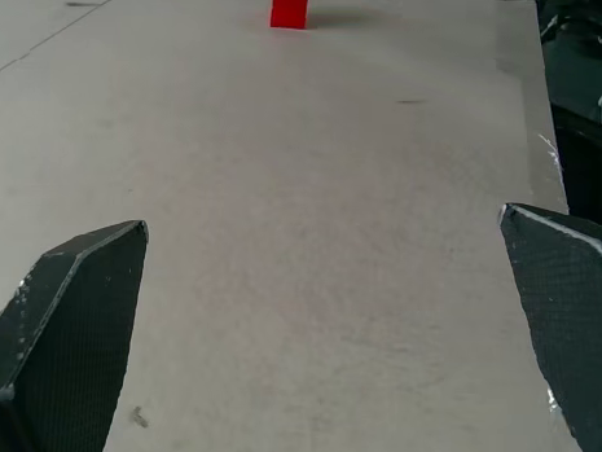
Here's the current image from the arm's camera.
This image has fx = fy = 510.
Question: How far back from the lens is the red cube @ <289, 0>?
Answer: 42 centimetres

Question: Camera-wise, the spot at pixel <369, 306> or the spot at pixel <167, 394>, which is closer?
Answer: the spot at pixel <167, 394>

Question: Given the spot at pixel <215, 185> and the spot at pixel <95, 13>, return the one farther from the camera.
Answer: the spot at pixel <95, 13>

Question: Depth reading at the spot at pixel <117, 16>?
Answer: 43 centimetres

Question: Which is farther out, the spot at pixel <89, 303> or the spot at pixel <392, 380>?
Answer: the spot at pixel <392, 380>

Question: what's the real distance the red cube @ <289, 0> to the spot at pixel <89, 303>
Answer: 40 centimetres

